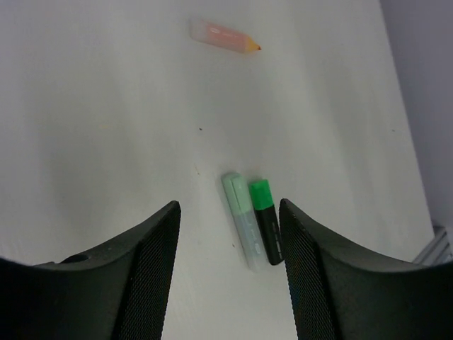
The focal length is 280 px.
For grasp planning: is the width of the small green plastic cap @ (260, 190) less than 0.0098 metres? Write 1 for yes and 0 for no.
0
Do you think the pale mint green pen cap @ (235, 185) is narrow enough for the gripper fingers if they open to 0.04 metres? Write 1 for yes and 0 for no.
1
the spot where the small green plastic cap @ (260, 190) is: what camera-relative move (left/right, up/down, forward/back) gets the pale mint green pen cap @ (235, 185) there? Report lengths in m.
Right by 0.030 metres; down by 0.007 metres; forward by 0.019 metres.
